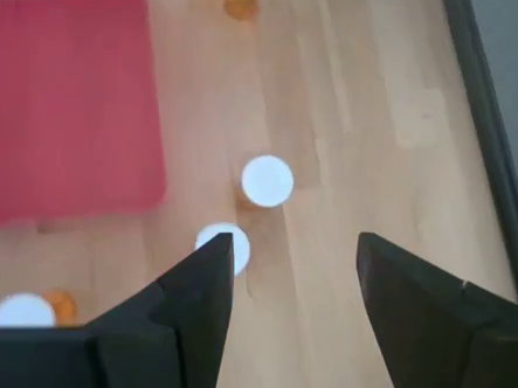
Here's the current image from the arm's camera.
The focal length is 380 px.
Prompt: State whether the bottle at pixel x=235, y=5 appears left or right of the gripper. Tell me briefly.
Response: The bottle at pixel x=235, y=5? left.

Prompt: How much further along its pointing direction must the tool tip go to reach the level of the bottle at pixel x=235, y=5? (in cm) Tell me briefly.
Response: 35.0 cm.

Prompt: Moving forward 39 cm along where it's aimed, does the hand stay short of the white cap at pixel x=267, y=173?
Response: no

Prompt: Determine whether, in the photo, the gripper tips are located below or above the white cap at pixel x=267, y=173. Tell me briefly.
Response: The gripper tips appear below the white cap at pixel x=267, y=173 in the photo.

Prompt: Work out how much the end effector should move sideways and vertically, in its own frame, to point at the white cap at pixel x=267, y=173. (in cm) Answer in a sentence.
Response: You'd move 0.2 cm to the right and 4.6 cm down.

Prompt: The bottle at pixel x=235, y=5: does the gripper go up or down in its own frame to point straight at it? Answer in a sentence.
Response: To aim directly at the bottle at pixel x=235, y=5, the end effector must shift, in its own frame, up.

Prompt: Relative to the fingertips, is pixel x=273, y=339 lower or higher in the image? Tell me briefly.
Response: In the image, pixel x=273, y=339 appears lower than the fingertips.

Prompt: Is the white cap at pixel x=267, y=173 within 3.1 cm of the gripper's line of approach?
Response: no

